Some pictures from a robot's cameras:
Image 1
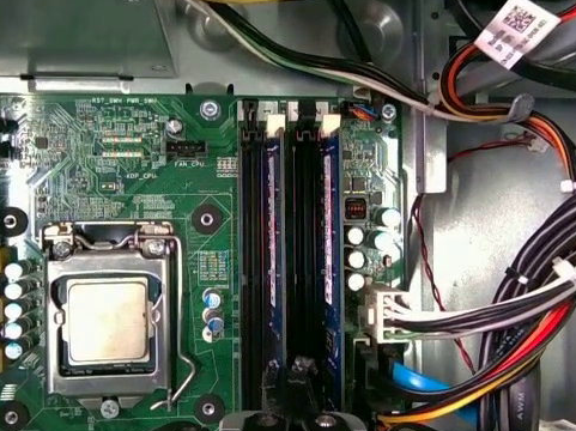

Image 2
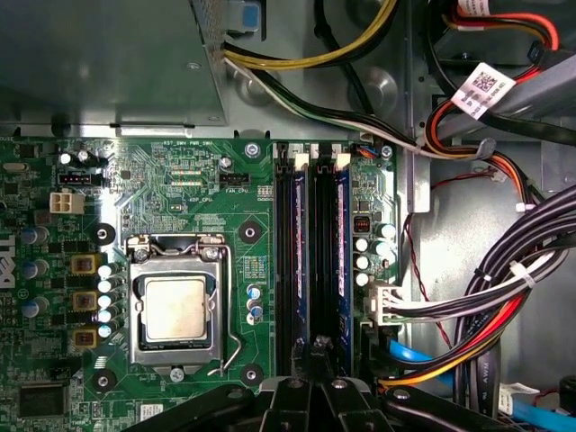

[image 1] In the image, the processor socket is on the left.
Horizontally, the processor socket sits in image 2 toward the left.
